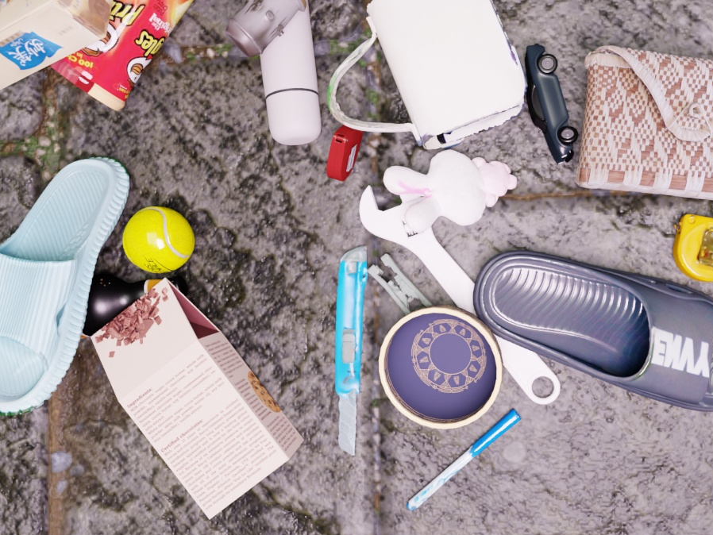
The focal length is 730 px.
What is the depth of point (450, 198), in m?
0.67
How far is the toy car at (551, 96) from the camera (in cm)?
68.3
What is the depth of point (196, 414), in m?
0.66
